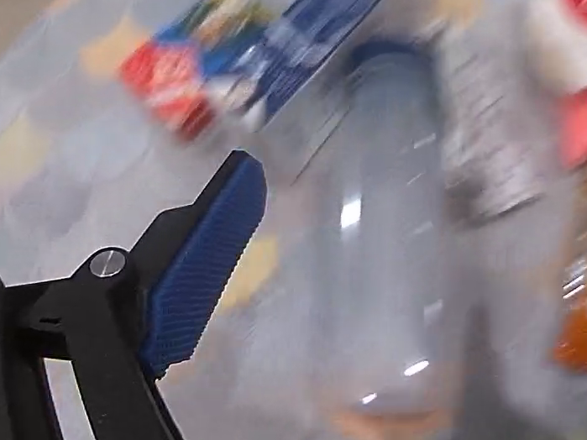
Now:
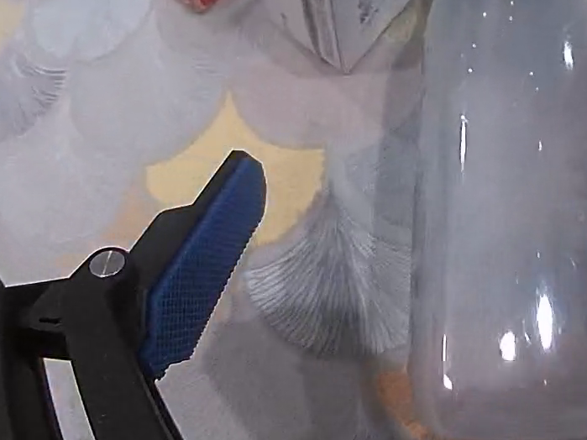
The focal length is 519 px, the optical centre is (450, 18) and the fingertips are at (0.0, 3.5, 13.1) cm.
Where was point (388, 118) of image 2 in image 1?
[317, 218]
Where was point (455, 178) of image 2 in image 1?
[350, 251]
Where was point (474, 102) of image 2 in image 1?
[365, 200]
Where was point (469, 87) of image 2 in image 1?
[362, 190]
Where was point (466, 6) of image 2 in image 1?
[361, 134]
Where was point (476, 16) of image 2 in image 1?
[367, 141]
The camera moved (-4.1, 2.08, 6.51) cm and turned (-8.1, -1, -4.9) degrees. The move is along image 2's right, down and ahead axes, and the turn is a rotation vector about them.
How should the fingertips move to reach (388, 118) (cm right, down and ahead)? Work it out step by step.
Match in image 1: (317, 218)
Lens distortion: too large to triangulate
Depth by eye ~ 15.8 cm
Right of the camera = (x - centre x) * depth / focal length = (388 - 450) * 15.8 / 519 = -1.9 cm
Down from the camera = (y - centre y) * depth / focal length = (118 - 18) * 15.8 / 519 = 3.0 cm
From the fingertips = (right, down, depth) - fingertips = (-1.9, 3.0, 15.8) - (0.0, 3.5, 13.1) = (-1.9, -0.5, 2.7) cm
Between the fingers? no
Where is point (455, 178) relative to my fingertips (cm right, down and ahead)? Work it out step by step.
Match in image 1: (350, 251)
Lens distortion: too large to triangulate
Depth by eye ~ 10.2 cm
Right of the camera ~ 0.1 cm
Down from the camera ~ 3.3 cm
From the fingertips = (right, down, depth) - fingertips = (0.1, 3.3, 10.2) - (0.0, 3.5, 13.1) = (0.1, -0.2, -2.9) cm
Between the fingers? maybe
